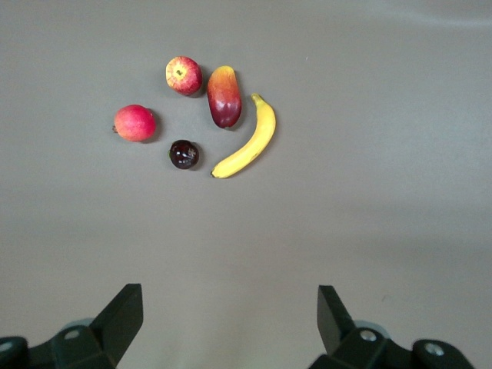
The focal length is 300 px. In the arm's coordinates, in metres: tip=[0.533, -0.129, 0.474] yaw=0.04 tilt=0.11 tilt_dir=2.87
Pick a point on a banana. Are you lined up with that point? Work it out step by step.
Banana: at (244, 155)
Spot straight below the gripper: (266, 204)
Gap right in the picture ≈ -0.041 m
Gap up in the picture ≈ 0.103 m
Picture right, in the arm's axes = (cos(yaw), sin(yaw)) = (cos(0.04), sin(0.04)) = (0.999, 0.040)
Picture up, in the arm's axes = (-sin(yaw), cos(yaw)) = (-0.040, 0.999)
Move = gap right * picture right + gap up * picture up = -0.041 * (0.999, 0.040) + 0.103 * (-0.040, 0.999) = (-0.045, 0.101) m
Goal = tip + move = (0.533, -0.129) + (-0.045, 0.101) = (0.488, -0.028) m
Length of the move = sqrt((-0.045)^2 + 0.101^2) = 0.111 m
Lined up (within 0.02 m)? 0.111 >= 0.02, so no
